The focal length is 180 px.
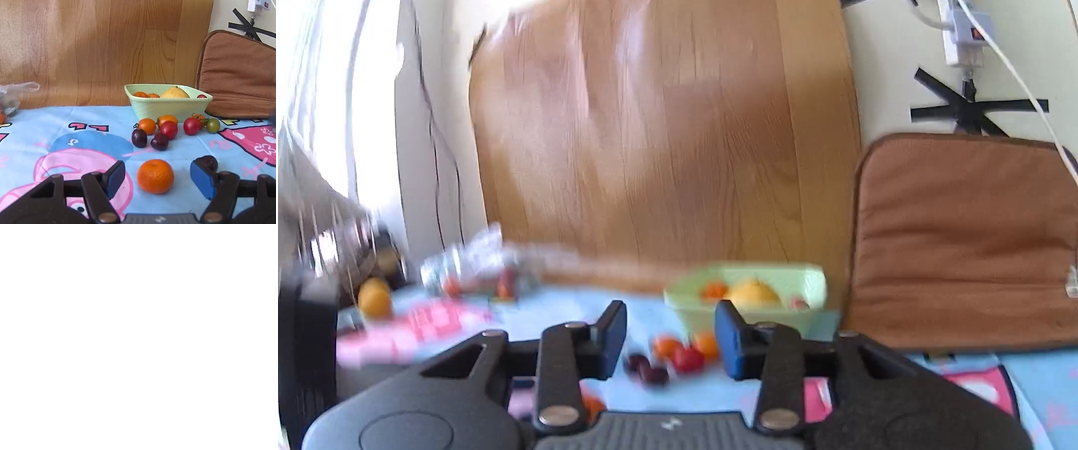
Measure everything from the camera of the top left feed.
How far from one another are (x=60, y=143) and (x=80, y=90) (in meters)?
0.24

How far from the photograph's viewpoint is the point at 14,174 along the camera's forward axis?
7.06 inches

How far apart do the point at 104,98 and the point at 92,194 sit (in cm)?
40.6

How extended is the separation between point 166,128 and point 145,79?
24.5cm

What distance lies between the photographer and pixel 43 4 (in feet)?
1.20

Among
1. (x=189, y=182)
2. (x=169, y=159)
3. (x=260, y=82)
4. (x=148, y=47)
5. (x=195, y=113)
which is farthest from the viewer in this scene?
(x=260, y=82)

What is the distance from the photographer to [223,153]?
0.779 ft

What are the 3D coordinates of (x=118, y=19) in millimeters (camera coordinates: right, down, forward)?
(-55, -229, 400)

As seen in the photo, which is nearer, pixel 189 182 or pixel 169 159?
pixel 189 182

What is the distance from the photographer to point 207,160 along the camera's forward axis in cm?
18.8

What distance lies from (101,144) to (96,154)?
28 mm

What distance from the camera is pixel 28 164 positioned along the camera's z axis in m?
0.20

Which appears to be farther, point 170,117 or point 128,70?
point 128,70

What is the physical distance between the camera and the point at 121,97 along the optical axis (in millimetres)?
474

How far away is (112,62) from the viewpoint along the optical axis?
456 millimetres

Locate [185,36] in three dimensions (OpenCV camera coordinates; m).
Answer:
(0.122, -0.206, 0.438)

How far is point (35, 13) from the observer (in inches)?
14.68

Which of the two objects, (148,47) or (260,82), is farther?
(260,82)

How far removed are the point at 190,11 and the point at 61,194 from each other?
1.555 feet

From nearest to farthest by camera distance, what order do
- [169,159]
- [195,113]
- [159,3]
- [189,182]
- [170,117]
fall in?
[189,182] < [169,159] < [170,117] < [195,113] < [159,3]

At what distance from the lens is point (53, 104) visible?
44.0 cm

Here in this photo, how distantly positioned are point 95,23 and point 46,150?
32.3cm

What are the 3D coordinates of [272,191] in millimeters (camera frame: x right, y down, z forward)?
(67, 40, 65)
